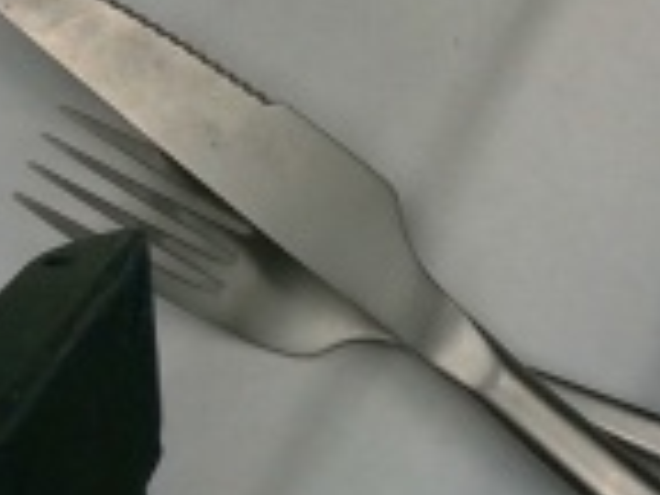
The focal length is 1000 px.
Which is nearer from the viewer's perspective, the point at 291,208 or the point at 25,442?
the point at 25,442

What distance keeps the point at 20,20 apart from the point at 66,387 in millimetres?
110

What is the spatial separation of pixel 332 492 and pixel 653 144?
9.2 centimetres

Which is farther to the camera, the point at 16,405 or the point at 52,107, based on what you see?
the point at 52,107

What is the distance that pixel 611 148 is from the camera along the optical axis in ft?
0.635

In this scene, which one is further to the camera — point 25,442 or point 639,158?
point 639,158

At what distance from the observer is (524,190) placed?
0.625 ft

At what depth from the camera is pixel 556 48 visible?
0.197 m

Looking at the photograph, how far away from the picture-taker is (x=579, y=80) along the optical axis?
0.643ft

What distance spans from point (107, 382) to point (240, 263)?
9.2cm

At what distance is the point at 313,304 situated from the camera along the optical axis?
181 mm

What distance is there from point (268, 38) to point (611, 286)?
82mm

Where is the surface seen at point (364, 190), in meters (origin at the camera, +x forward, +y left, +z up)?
(0.173, -0.006, 0.010)

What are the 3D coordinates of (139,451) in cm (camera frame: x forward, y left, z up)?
(9.7, 1.8, -1.9)

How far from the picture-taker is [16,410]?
2.78 inches

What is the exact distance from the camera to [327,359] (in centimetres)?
18.2

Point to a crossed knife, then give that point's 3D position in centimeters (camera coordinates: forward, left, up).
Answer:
[350,213], at (17.2, -0.4, 0.6)

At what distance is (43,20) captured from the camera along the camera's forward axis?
0.563 feet
